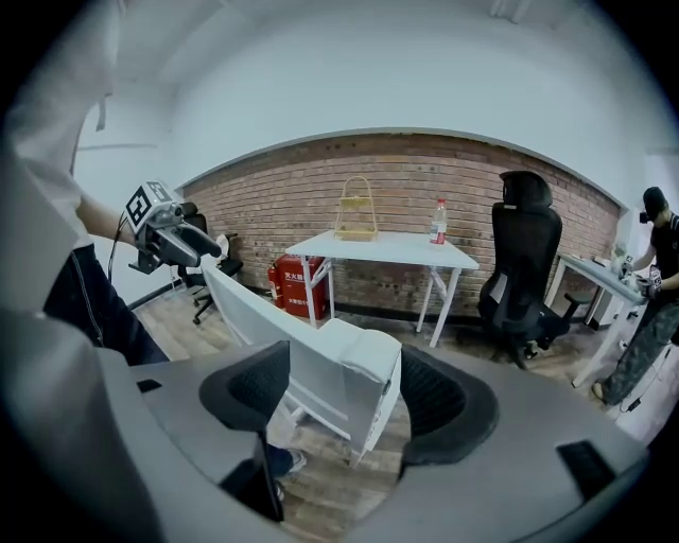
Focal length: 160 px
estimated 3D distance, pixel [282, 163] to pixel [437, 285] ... 146 centimeters
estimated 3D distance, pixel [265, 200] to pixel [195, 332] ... 139 centimeters
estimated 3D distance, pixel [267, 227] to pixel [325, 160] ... 79 centimeters
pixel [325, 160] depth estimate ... 107 centimeters
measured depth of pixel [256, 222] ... 144 centimeters
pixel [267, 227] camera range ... 142 centimeters
